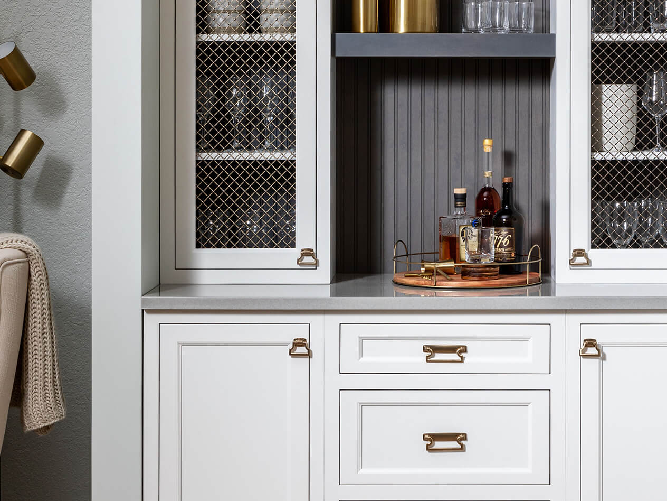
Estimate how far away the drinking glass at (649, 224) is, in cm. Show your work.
Edges: (648, 196), (647, 247)
Physical size: about 13.9 cm
Apparent size = sqrt((648 - 647)^2 + (247 - 196)^2) = 51 px
Focal length: about 870 px
Distance = focal length * physical size / apparent size = 870 * 13.9 / 51 = 237.1 cm
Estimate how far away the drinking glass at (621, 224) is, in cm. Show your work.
Edges: (623, 200), (623, 248)
Physical size: about 13.1 cm
Apparent size = 248 - 200 = 48 px
Distance = focal length * physical size / apparent size = 870 * 13.1 / 48 = 237.4 cm
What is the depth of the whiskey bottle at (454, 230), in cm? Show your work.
Edges: (464, 187), (445, 261)
Physical size: about 21.8 cm
Apparent size = sqrt((464 - 445)^2 + (261 - 187)^2) = 76 px
Distance = focal length * physical size / apparent size = 870 * 21.8 / 76 = 249.6 cm
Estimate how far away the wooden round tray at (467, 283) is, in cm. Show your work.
Edges: (393, 283), (540, 280)
Physical size: about 39.7 cm
Apparent size = sqrt((540 - 393)^2 + (283 - 280)^2) = 147 px
Distance = focal length * physical size / apparent size = 870 * 39.7 / 147 = 235.0 cm
